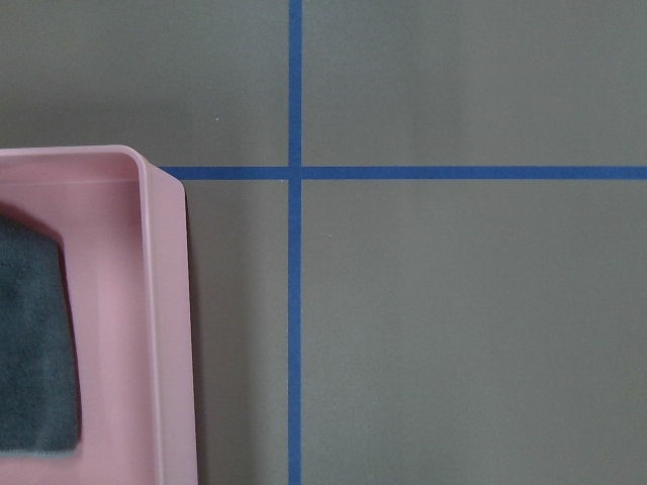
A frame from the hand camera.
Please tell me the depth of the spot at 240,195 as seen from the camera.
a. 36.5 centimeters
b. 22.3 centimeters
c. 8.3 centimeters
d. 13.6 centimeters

a.

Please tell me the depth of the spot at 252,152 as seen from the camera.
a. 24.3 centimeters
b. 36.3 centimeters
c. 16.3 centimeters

b.

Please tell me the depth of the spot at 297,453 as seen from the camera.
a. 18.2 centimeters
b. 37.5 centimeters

b.

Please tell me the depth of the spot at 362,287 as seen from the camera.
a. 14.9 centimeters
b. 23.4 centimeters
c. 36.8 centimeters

c.

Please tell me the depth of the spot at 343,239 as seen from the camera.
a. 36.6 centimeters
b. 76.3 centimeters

a.

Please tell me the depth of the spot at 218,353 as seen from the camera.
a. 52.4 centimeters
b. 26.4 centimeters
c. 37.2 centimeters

c.

